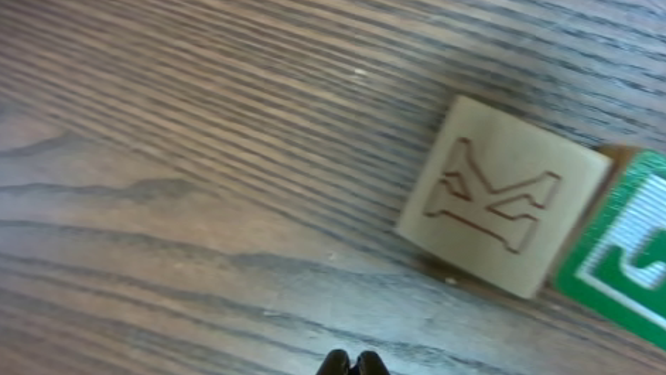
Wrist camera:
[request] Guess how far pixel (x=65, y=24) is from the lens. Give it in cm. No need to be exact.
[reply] 15 centimeters
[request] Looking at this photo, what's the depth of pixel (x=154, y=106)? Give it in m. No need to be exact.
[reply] 0.14 meters
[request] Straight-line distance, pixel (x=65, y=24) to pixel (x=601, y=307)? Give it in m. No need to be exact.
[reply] 0.17 meters
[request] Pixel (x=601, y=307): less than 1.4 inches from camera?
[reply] No
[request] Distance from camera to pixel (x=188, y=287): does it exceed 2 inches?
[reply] Yes
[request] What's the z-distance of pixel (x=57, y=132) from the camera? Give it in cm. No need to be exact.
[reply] 16 centimeters
